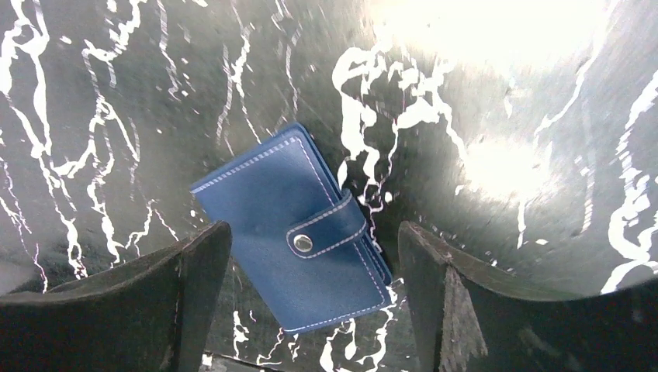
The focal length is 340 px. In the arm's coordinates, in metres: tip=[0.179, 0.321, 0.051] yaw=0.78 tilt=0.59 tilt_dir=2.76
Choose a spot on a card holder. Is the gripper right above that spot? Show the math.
Card holder: at (299, 236)
Where the gripper would land: (323, 212)
Gap right in the image ~ -0.013 m
Gap up in the image ~ -0.014 m
Image right, in the arm's axes = (cos(yaw), sin(yaw)) = (cos(0.78), sin(0.78)) = (0.711, 0.703)
Image up, in the arm's axes = (-sin(yaw), cos(yaw)) = (-0.703, 0.711)
Move = gap right * image right + gap up * image up = -0.013 * (0.711, 0.703) + (-0.014) * (-0.703, 0.711) = (0.001, -0.019) m
Goal = tip + move = (0.179, 0.321) + (0.001, -0.019) = (0.180, 0.302) m
Length of the move = sqrt(0.001**2 + (-0.019)**2) = 0.019 m
Lined up (within 0.02 m)? 0.019 < 0.02, so yes
